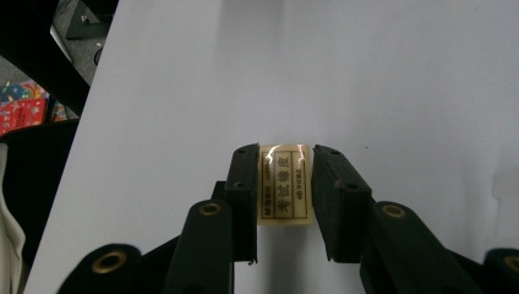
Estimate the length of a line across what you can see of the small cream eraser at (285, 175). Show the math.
Real span ≈ 2.6 cm
Opposite edges: (285, 145), (285, 224)
Span in pixels = 224 - 145 = 79 px
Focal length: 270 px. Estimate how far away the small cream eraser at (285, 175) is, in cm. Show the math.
Distance from the camera = focal length · real span / span in pixels = 270 · 2.6 / 79 = 8.9 cm
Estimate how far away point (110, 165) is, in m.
0.14
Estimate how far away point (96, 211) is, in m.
0.14
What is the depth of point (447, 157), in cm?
12.3
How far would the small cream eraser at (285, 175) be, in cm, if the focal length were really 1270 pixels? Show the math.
Distance from the camera = focal length · real span / span in pixels = 1270 · 2.6 / 79 = 41.8 cm
